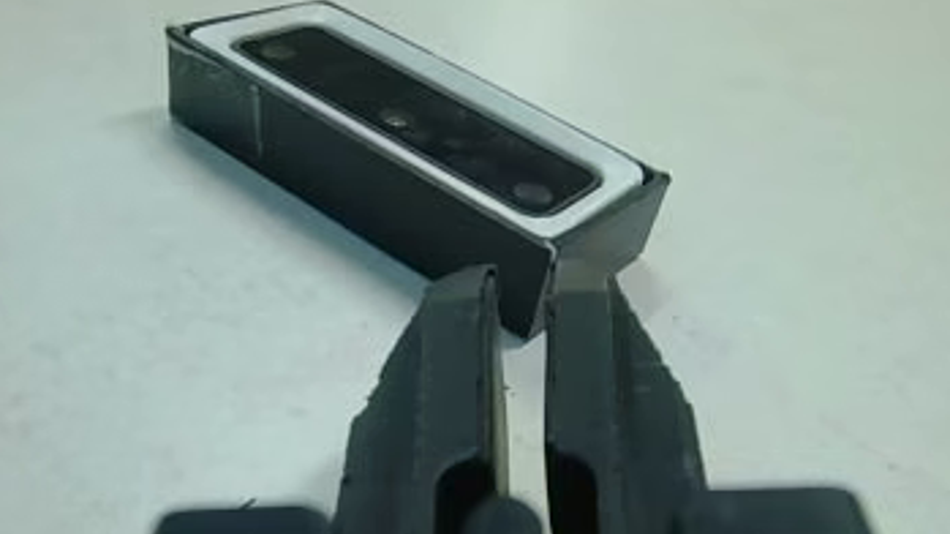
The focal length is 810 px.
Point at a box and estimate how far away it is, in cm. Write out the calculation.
Location: (308, 151)
Endpoints: (166, 32), (620, 270)
Size in the image = sqrt((620 - 166)^2 + (270 - 32)^2) = 513 px
Physical size: about 11.2 cm
Depth = focal length * physical size / size in the image = 810 * 11.2 / 513 = 17.7 cm
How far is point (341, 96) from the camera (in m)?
0.175
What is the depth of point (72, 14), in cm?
22.0
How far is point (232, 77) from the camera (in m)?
0.171
